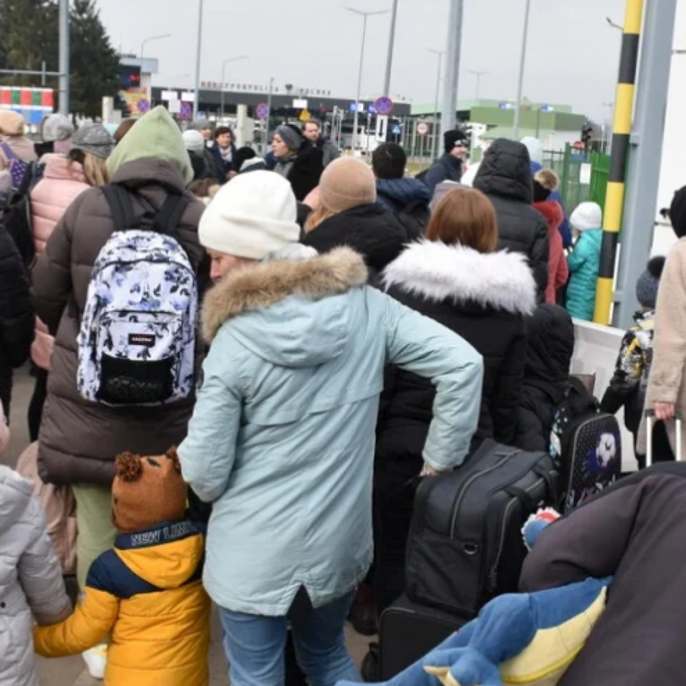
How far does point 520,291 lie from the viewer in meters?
3.99

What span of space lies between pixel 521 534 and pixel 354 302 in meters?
0.77

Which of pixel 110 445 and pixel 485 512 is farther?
pixel 110 445

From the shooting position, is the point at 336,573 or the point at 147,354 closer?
the point at 336,573

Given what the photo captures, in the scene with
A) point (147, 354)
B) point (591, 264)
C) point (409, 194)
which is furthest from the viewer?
point (591, 264)

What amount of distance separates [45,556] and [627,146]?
4.92 meters

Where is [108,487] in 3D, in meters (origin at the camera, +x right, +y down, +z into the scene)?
(-0.85, 0.52, 4.33)

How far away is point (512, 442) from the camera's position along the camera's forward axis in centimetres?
428

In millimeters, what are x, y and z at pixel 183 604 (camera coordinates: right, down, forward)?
(-466, 765, 3480)

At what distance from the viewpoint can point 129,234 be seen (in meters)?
4.01

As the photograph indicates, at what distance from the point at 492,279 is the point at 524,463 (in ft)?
2.49

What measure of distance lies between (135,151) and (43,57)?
264 ft

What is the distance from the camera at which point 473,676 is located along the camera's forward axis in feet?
6.94

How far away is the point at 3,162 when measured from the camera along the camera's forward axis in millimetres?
8549

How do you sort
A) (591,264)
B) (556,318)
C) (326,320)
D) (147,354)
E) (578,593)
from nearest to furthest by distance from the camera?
1. (578,593)
2. (326,320)
3. (147,354)
4. (556,318)
5. (591,264)

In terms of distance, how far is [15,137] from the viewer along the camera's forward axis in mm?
8713

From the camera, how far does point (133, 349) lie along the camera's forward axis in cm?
388

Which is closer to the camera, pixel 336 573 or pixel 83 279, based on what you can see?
pixel 336 573

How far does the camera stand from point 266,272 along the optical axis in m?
3.14

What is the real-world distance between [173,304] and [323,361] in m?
0.91

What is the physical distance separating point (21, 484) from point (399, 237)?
2180 mm

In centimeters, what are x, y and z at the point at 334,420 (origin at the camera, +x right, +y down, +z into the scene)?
(-2, 21, 324)

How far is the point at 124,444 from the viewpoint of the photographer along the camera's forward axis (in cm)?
423
